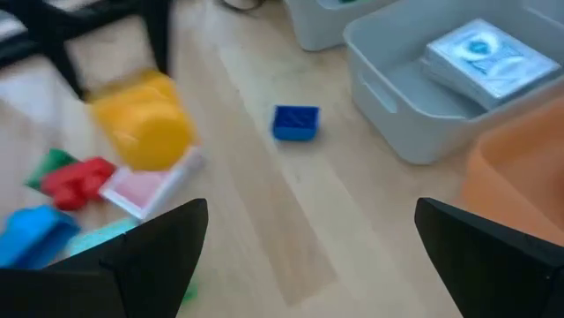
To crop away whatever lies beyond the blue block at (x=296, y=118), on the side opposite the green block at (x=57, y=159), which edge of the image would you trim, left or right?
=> right
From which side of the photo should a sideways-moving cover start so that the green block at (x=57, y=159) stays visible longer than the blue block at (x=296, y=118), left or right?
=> right
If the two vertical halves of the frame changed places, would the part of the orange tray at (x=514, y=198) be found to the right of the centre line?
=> no
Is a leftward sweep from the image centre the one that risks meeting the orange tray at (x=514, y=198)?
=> no
